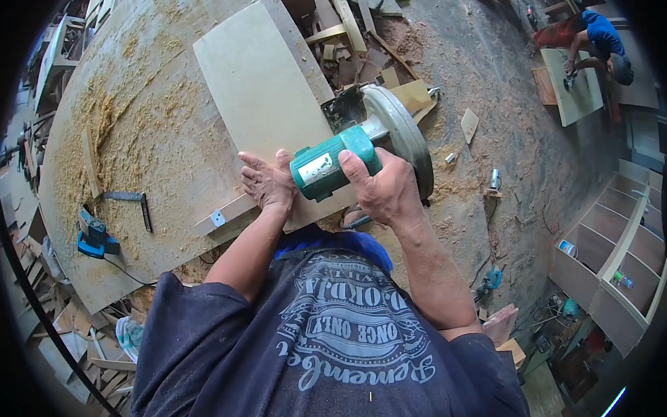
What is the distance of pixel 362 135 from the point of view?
0.279 metres

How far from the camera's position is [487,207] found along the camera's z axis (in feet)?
4.688

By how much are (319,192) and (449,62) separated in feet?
4.949

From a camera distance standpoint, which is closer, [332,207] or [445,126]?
[332,207]

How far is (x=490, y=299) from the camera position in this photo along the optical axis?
5.334 ft

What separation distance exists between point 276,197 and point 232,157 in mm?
171

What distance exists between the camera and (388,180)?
0.259 meters

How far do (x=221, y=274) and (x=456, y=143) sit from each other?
1.382 metres

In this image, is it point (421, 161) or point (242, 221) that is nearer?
point (421, 161)

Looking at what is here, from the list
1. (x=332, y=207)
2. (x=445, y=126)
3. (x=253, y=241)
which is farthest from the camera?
(x=445, y=126)

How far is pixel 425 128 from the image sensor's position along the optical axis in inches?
45.78

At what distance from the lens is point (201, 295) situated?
22.7cm

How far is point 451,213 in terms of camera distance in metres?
1.314

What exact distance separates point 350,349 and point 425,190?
0.257 metres

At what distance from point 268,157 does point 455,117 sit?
3.976 feet

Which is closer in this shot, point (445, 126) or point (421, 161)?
point (421, 161)

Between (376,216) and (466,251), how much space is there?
153.7 centimetres

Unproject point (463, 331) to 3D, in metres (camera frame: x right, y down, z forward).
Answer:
(0.189, 0.181, 0.249)

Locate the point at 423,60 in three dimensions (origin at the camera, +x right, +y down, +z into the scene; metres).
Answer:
(0.533, -0.892, 1.050)

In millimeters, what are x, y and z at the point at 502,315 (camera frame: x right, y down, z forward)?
(1625, 1043, 1503)

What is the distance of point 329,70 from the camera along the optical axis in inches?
38.26

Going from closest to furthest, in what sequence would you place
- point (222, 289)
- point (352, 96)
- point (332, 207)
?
point (222, 289), point (352, 96), point (332, 207)

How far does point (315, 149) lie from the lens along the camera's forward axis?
0.367 m
